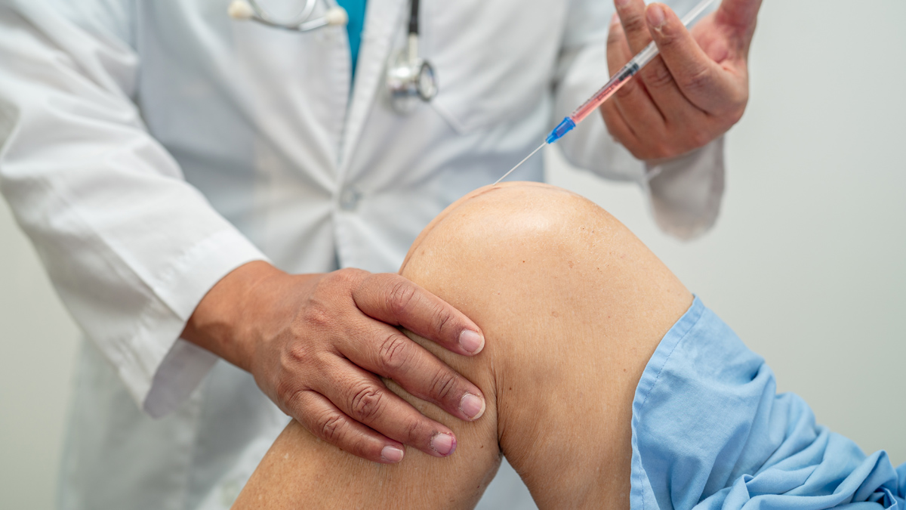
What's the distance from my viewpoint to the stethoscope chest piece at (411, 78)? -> 59.9 cm
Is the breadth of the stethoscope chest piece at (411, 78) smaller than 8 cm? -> yes
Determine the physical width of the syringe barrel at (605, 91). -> 0.9 cm
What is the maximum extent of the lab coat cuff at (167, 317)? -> 13.1 cm
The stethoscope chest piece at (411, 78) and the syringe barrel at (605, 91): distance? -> 16.1 cm
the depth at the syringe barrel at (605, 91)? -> 50.8 cm
